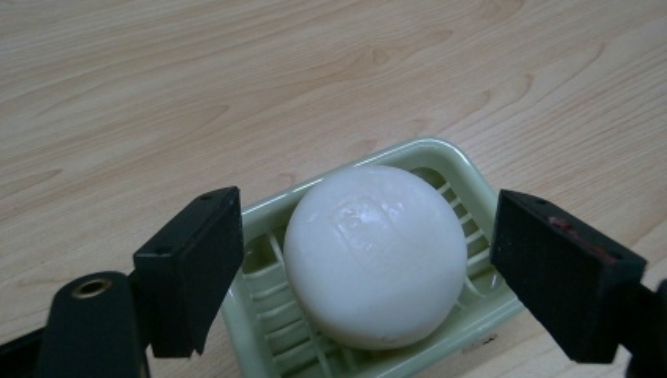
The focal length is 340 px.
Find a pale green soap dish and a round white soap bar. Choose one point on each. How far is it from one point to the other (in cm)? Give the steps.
Pale green soap dish: pixel (283, 348), depth ≈ 13.4 cm
Round white soap bar: pixel (376, 240), depth ≈ 11.7 cm
Offset in the image plane ≈ 5.7 cm
Depth offset = 13.4 − 11.7 = 1.7 cm
Distance = √(offset in the image plane² + depth offset²) = √(5.7² + 1.7²) = 5.9 cm
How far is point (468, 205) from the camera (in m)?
0.15
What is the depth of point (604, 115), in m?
0.21
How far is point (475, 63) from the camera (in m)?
0.23
